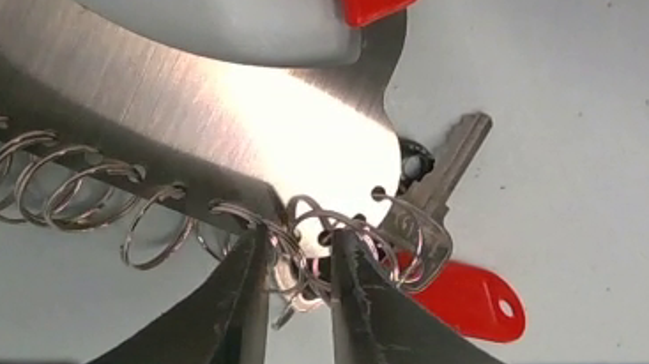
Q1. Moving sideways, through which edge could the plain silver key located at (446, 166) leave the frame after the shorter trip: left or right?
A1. Right

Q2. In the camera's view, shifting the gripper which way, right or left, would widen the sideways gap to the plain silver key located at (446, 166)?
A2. Left

